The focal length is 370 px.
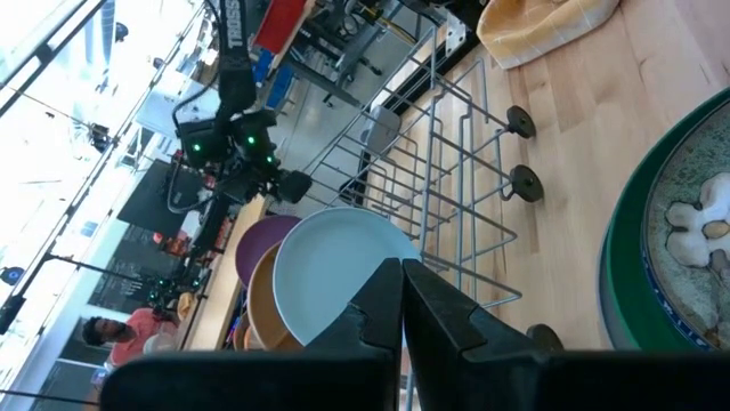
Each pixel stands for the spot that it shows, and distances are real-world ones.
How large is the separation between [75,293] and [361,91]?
117.35 inches

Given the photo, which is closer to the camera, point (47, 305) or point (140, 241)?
point (47, 305)

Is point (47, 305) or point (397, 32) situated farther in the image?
point (47, 305)

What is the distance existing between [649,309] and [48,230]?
450.2 centimetres

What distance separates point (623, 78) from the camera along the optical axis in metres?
0.380

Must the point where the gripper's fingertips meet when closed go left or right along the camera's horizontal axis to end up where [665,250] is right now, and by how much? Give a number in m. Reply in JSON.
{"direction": "right", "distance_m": 0.195}

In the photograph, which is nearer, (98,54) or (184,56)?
(98,54)

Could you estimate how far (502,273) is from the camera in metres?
0.413

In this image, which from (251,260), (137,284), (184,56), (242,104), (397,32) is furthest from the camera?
(184,56)

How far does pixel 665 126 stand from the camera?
0.325m

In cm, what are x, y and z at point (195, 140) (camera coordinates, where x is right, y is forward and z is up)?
(-27.2, 58.0, 10.7)

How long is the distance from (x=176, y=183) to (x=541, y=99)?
3.123 metres

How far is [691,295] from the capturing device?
0.231 m

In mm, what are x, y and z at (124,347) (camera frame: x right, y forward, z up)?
(-1715, 2576, -977)

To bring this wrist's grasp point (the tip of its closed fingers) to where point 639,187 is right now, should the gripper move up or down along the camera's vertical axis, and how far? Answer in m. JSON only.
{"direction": "up", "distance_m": 0.035}

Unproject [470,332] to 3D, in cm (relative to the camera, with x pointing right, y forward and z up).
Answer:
(1.8, 6.3, -2.1)

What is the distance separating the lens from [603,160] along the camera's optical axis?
0.362 meters

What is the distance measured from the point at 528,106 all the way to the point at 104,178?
451.7cm

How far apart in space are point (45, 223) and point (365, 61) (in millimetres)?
3391

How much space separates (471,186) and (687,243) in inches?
11.06

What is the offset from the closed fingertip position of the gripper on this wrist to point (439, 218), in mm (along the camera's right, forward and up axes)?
(92, 422, 5)

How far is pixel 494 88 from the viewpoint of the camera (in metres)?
0.564

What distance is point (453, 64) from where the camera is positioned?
0.698m

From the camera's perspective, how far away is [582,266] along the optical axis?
13.33 inches

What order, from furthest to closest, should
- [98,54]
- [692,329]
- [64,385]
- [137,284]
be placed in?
[98,54] > [137,284] > [64,385] > [692,329]

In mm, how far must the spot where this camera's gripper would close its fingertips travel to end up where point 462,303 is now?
36

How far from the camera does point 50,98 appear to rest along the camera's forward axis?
367.7 centimetres
